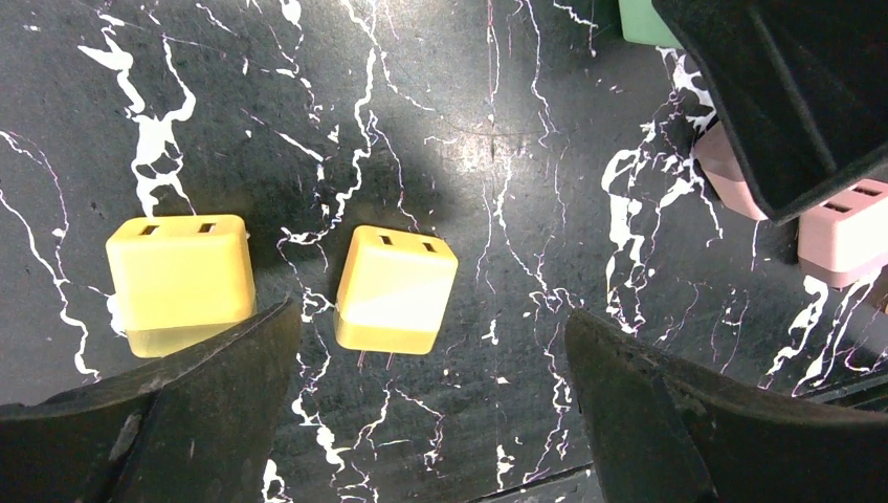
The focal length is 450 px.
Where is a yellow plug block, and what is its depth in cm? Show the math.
Pixel: (399, 272)
Opposite edges: (384, 351), (405, 233)
Span in the image = √((405 − 384)² + (351 − 233)²) = 120 px
Actual span ≈ 4.8 cm
Depth = focal length × actual span ÷ span in the image = 450 × 4.8 ÷ 120 = 18.0 cm
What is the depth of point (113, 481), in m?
0.065
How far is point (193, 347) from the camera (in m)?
0.102
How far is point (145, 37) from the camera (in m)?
0.139
